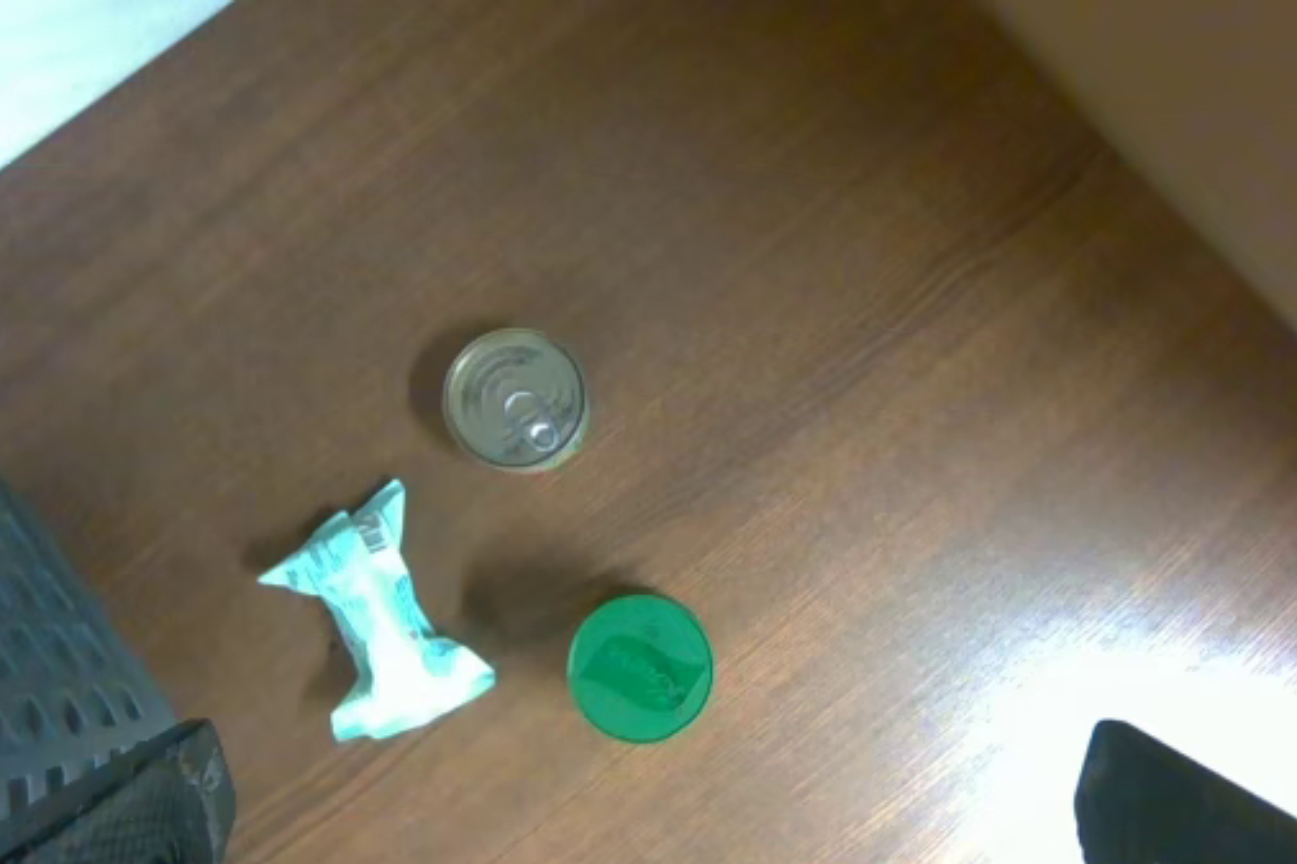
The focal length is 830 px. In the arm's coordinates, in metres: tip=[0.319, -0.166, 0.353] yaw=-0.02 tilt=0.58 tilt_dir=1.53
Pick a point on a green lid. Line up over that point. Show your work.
Green lid: at (642, 652)
Where the gripper would land: (653, 634)
Gap right in the picture ≈ -0.005 m
Gap up in the picture ≈ -0.008 m
Picture right, in the arm's axes = (cos(yaw), sin(yaw)) = (cos(-0.02), sin(-0.02)) = (1.000, -0.020)
Picture up, in the arm's axes = (-sin(yaw), cos(yaw)) = (0.020, 1.000)
Move = gap right × picture right + gap up × picture up = -0.005 × (1.000, -0.020) + (-0.008) × (0.020, 1.000) = (-0.005, -0.008) m
Target = tip + move = (0.319, -0.166) + (-0.005, -0.008) = (0.314, -0.174) m
Length of the move = √((-0.005)² + (-0.008)²) = 0.009 m
Lined up to begin with (within 0.02 m)? 0.009 < 0.02, so yes
